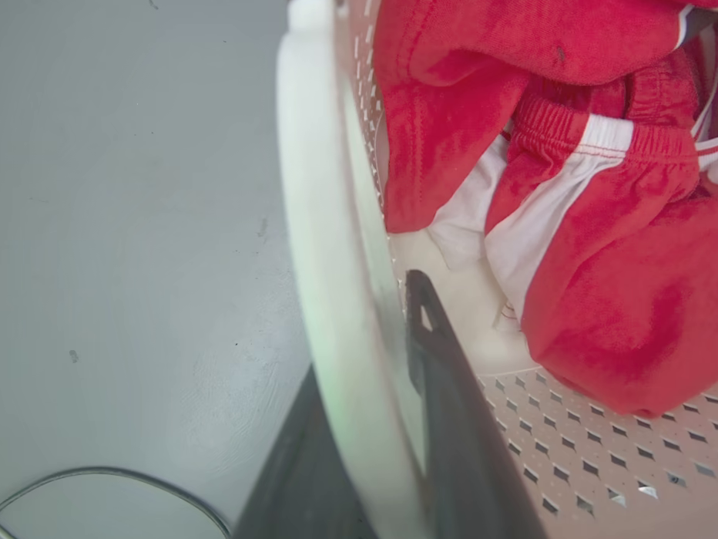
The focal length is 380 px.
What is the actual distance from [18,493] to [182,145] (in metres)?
0.43

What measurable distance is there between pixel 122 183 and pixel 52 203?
0.08 metres

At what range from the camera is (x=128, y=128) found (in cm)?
41.8

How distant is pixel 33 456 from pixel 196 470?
0.18 metres

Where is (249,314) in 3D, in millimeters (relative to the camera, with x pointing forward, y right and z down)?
(421, -117, 48)

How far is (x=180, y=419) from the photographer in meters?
0.43

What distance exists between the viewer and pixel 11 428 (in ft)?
1.45

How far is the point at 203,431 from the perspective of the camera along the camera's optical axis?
1.416 feet

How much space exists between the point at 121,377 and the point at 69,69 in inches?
13.25

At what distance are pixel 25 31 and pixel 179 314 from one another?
1.167 feet

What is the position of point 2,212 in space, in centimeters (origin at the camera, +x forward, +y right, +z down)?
(43.1, -38.6, -6.2)

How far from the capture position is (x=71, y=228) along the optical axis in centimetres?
42.9

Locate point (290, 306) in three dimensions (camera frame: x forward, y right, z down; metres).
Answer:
(0.419, -0.073, 0.039)

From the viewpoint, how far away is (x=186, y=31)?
0.41 meters

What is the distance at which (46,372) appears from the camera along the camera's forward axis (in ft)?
1.43

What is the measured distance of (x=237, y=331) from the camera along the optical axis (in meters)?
0.42

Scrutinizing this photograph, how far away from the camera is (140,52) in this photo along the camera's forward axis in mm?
412

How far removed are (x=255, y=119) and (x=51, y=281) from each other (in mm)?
282
